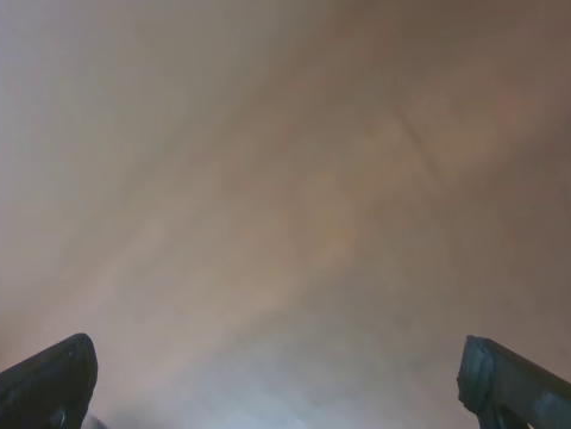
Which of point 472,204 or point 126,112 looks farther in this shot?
point 126,112

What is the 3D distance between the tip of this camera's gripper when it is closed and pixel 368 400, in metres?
0.126

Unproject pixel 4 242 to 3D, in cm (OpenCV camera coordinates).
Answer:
(-49.8, 4.9, 67.5)

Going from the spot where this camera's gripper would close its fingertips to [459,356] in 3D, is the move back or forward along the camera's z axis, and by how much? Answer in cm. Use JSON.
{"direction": "forward", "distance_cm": 8.3}

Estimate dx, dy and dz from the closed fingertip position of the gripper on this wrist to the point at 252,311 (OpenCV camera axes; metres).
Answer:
(-0.025, 0.040, 0.202)

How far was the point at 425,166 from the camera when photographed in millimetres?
253

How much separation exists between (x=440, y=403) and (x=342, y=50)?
0.362 metres

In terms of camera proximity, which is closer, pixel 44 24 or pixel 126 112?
pixel 44 24

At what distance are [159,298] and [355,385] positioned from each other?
26.9 centimetres

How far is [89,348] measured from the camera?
9.3 centimetres

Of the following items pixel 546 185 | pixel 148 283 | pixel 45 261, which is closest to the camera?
pixel 546 185

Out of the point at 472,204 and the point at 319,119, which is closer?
the point at 472,204

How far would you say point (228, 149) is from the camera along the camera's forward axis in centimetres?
49.3

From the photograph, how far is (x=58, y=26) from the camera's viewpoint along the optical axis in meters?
0.483

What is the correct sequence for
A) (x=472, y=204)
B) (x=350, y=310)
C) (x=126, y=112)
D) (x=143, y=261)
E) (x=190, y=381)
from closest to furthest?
(x=472, y=204) → (x=350, y=310) → (x=190, y=381) → (x=143, y=261) → (x=126, y=112)

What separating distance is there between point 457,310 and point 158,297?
31.9 centimetres

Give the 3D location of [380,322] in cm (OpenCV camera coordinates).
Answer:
(5.3, 6.0, 21.7)

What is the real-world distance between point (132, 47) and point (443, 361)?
0.523m

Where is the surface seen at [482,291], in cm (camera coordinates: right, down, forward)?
(9.6, 3.7, 18.7)

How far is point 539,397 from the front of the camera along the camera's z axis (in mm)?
69

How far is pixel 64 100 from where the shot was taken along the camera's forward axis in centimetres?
54.1

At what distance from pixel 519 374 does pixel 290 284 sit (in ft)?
0.701

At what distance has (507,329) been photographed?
17.0 cm

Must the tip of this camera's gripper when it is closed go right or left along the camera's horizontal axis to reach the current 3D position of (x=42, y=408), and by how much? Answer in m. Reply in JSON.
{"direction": "left", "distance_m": 0.047}

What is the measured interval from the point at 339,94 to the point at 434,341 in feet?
0.847

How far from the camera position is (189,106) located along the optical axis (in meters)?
0.578

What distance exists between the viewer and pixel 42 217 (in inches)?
25.78
